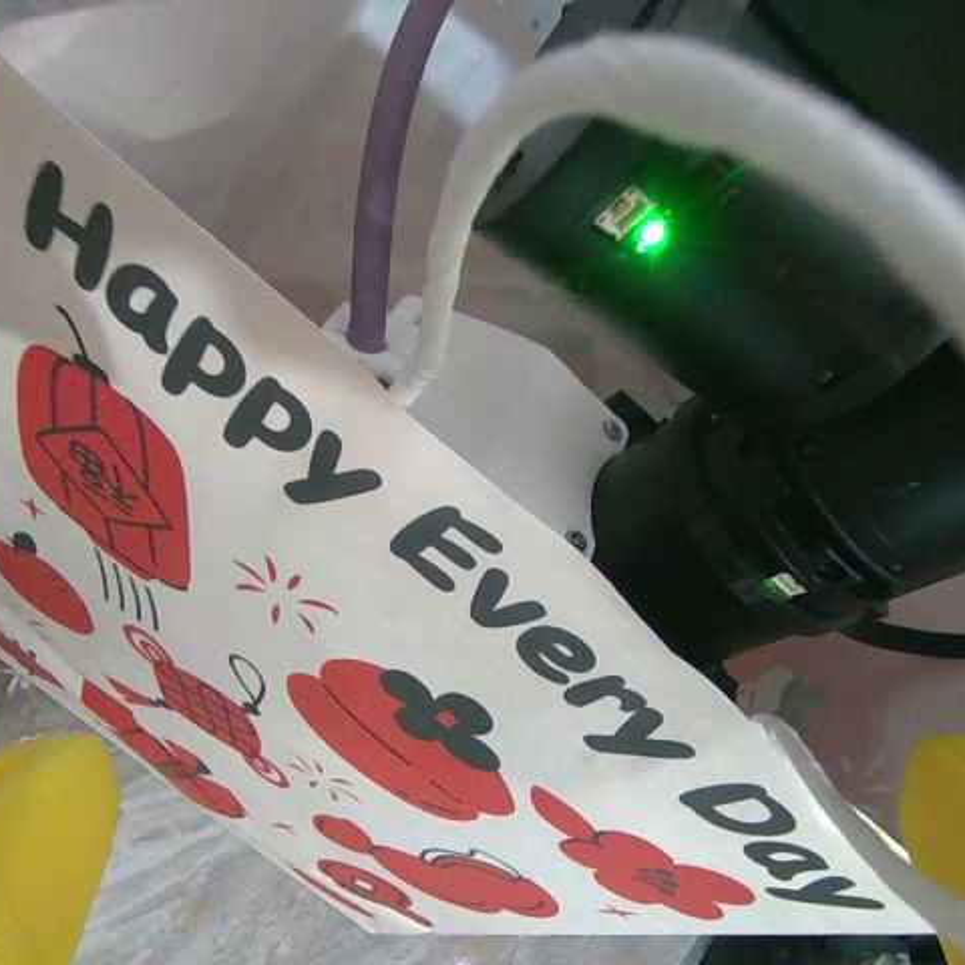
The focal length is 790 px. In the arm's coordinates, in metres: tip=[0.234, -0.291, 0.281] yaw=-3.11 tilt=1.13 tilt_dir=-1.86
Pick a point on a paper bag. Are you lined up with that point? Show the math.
Paper bag: pixel (346, 664)
Spot straight below the gripper: (96, 929)
Gap right in the picture ≈ 0.007 m
Gap up in the picture ≈ 0.039 m
Picture right, in the arm's axes = (cos(yaw), sin(yaw)) = (cos(-3.11), sin(-3.11)) = (-1.000, -0.032)
Picture up, in the arm's axes = (-sin(yaw), cos(yaw)) = (0.032, -1.000)
Move = gap right × picture right + gap up × picture up = 0.007 × (-1.000, -0.032) + 0.039 × (0.032, -1.000) = (-0.006, -0.039) m
Goal = tip + move = (0.234, -0.291) + (-0.006, -0.039) = (0.228, -0.330) m
Distance to move = √((-0.006)² + (-0.039)²) = 0.039 m
Lined up (within 0.02 m)? 0.039 ≥ 0.02, so no
